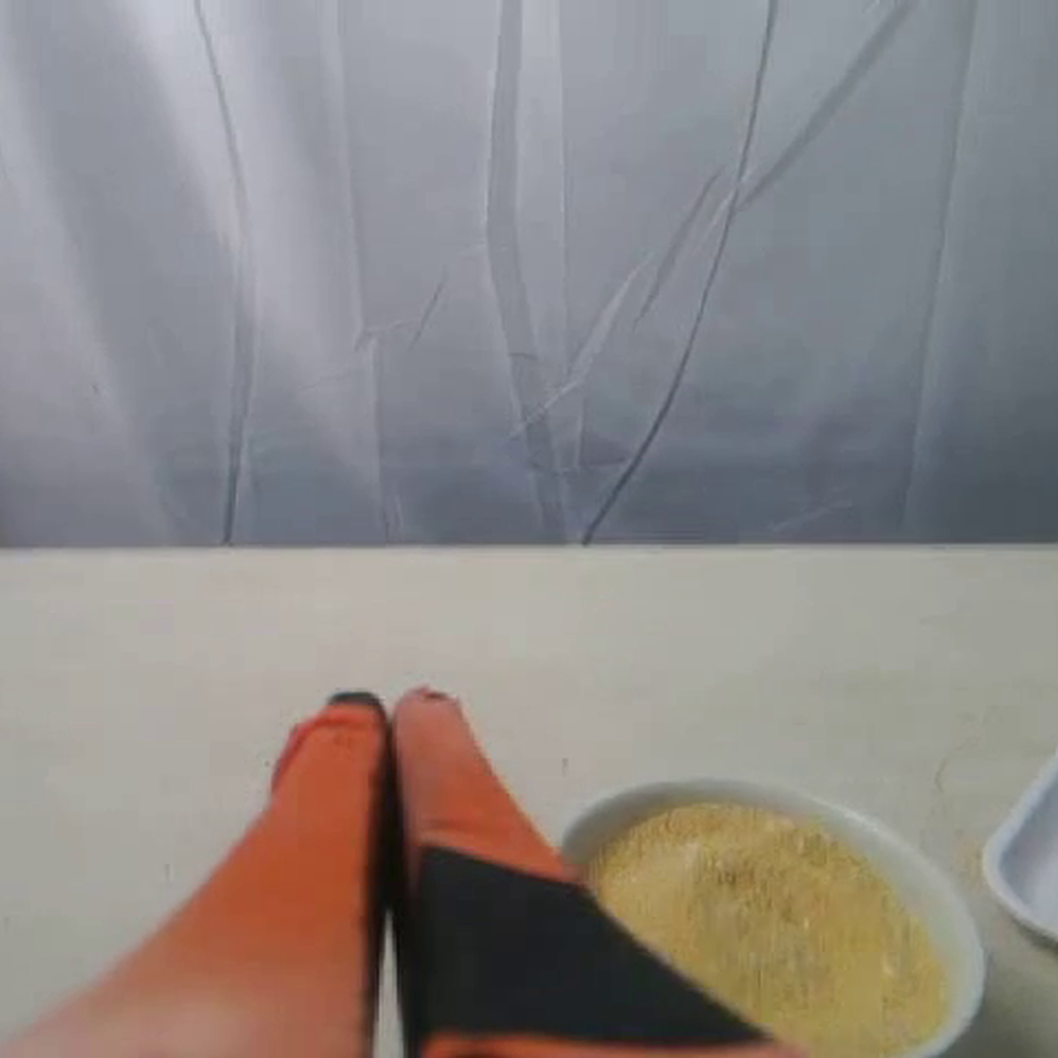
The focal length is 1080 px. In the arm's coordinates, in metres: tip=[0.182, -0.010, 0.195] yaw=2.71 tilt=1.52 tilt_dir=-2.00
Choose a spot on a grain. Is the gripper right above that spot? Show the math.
Grain: pixel (746, 893)
Where the gripper would land: below the picture
Gap right in the picture ≈ 0.114 m
Gap up in the picture ≈ 0.175 m
Picture right, in the arm's axes = (cos(yaw), sin(yaw)) = (cos(2.71), sin(2.71)) = (-0.908, 0.418)
Picture up, in the arm's axes = (-sin(yaw), cos(yaw)) = (-0.418, -0.908)
Move = gap right × picture right + gap up × picture up = 0.114 × (-0.908, 0.418) + 0.175 × (-0.418, -0.908) = (-0.177, -0.111) m
New position = tip + move = (0.182, -0.010) + (-0.177, -0.111) = (0.005, -0.121) m
Length of the move = √((-0.177)² + (-0.111)²) = 0.209 m
Lined up (within 0.02 m)? 0.209 ≥ 0.02, so no
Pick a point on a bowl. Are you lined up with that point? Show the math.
Bowl: pixel (931, 898)
Where the gripper would land: below the picture
Gap right in the picture ≈ 0.164 m
Gap up in the picture ≈ 0.159 m
Picture right, in the arm's axes = (cos(yaw), sin(yaw)) = (cos(2.71), sin(2.71)) = (-0.908, 0.418)
Picture up, in the arm's axes = (-sin(yaw), cos(yaw)) = (-0.418, -0.908)
Move = gap right × picture right + gap up × picture up = 0.164 × (-0.908, 0.418) + 0.159 × (-0.418, -0.908) = (-0.215, -0.076) m
New position = tip + move = (0.182, -0.010) + (-0.215, -0.076) = (-0.033, -0.086) m
Length of the move = √((-0.215)² + (-0.076)²) = 0.228 m
Lined up (within 0.02 m)? 0.228 ≥ 0.02, so no
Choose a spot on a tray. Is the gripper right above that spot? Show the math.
Tray: pixel (1039, 849)
Where the gripper would land: below the picture
Gap right in the picture ≈ 0.251 m
Gap up in the picture ≈ 0.237 m
Picture right, in the arm's axes = (cos(yaw), sin(yaw)) = (cos(2.71), sin(2.71)) = (-0.908, 0.418)
Picture up, in the arm's axes = (-sin(yaw), cos(yaw)) = (-0.418, -0.908)
Move = gap right × picture right + gap up × picture up = 0.251 × (-0.908, 0.418) + 0.237 × (-0.418, -0.908) = (-0.327, -0.110) m
New position = tip + move = (0.182, -0.010) + (-0.327, -0.110) = (-0.145, -0.120) m
Length of the move = √((-0.327)² + (-0.110)²) = 0.345 m
Lined up (within 0.02 m)? 0.345 ≥ 0.02, so no
